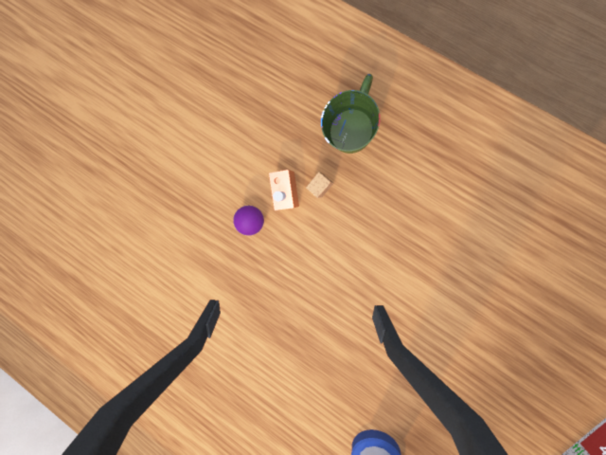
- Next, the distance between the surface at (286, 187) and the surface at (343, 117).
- 14.5cm
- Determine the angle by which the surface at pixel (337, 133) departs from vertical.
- 90°
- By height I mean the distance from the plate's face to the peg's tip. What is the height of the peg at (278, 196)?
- 1.9cm
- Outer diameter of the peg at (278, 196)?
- 1.5cm
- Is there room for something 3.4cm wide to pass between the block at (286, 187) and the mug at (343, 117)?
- yes
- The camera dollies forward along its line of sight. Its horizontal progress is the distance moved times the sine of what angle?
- 15°
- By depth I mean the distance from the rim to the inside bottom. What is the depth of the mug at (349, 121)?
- 6.2cm
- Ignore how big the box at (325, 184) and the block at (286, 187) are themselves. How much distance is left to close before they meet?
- 2.7cm
